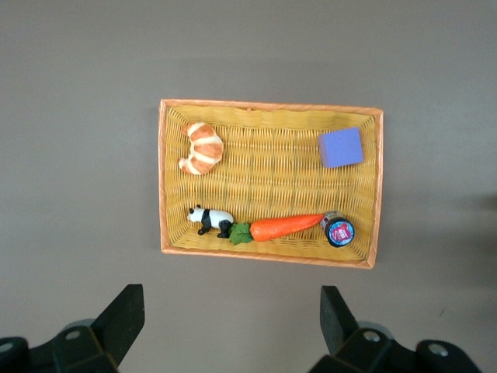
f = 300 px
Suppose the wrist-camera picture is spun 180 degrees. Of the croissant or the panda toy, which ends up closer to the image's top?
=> the panda toy
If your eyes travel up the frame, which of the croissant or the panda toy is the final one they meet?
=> the croissant
